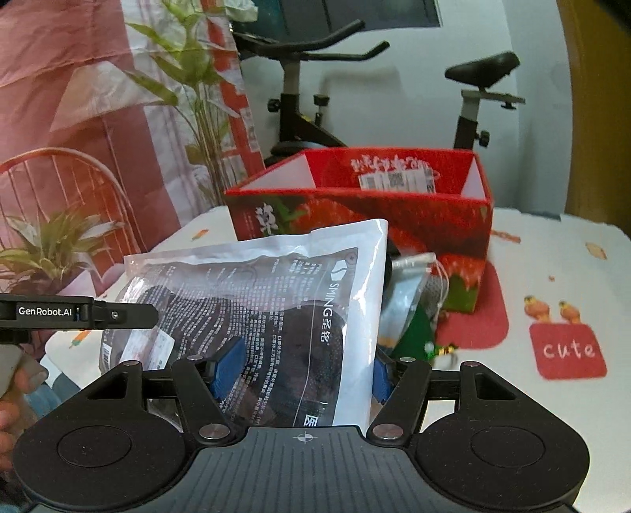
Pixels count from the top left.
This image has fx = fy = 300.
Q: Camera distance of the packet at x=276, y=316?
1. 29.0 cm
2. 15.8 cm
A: 2
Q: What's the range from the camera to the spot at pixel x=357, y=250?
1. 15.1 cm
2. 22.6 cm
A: 1
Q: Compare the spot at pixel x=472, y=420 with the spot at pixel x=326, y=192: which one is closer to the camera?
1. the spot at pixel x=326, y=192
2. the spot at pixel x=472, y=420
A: 2
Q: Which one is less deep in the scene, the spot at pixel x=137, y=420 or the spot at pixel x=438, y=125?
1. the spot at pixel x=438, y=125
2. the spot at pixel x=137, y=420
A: 2
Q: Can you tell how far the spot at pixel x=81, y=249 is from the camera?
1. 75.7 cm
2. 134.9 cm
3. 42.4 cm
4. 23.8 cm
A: 3
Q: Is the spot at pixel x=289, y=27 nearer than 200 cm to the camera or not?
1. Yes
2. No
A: 1
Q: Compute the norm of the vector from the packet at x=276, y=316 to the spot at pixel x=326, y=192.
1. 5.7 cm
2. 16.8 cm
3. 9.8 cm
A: 2
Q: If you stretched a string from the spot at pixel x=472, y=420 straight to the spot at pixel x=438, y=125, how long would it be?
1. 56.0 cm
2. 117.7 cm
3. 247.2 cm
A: 2
